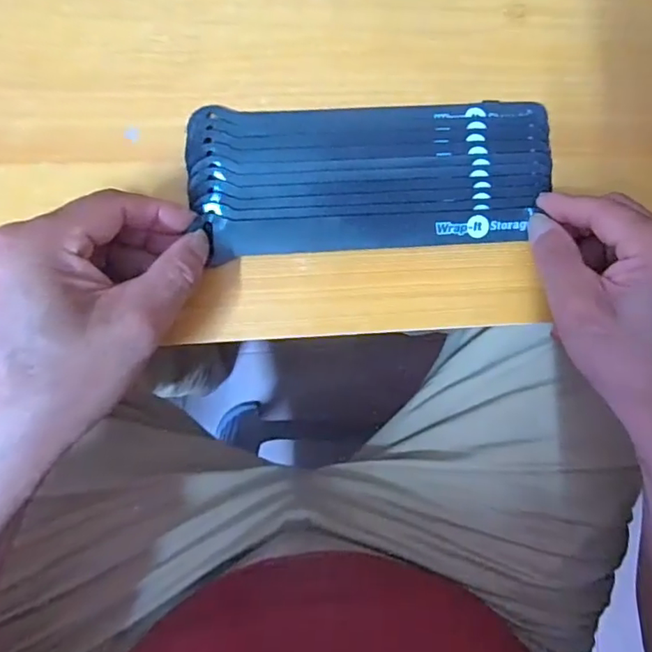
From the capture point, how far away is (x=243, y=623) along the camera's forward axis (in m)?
0.347

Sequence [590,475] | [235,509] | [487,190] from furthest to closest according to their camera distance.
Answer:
[235,509], [590,475], [487,190]

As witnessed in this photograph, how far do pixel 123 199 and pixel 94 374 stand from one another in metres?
0.079

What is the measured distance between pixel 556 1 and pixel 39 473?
0.352 metres

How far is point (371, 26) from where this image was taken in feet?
0.914

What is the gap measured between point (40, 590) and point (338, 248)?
27.3cm

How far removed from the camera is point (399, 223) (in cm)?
28.5

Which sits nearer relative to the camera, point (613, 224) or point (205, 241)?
point (613, 224)

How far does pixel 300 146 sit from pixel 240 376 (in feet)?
1.913

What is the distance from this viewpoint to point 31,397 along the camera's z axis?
0.232 metres

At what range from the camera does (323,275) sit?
0.976 ft

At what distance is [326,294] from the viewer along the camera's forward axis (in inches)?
11.79

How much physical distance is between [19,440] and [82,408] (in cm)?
2.2

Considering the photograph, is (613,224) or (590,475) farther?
(590,475)

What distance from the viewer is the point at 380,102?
0.283 m

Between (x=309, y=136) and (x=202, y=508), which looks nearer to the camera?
(x=309, y=136)

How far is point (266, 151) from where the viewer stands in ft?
0.928

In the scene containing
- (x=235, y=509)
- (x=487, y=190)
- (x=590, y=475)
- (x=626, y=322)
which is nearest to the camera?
(x=626, y=322)

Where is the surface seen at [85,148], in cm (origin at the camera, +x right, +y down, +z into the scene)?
(-12.7, -9.8, 29.5)

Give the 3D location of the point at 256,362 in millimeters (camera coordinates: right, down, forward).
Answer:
(-96, 46, 836)

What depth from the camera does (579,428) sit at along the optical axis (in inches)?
13.85

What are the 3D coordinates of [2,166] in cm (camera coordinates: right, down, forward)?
(-16.7, -8.7, 29.7)

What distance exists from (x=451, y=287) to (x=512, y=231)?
48 millimetres
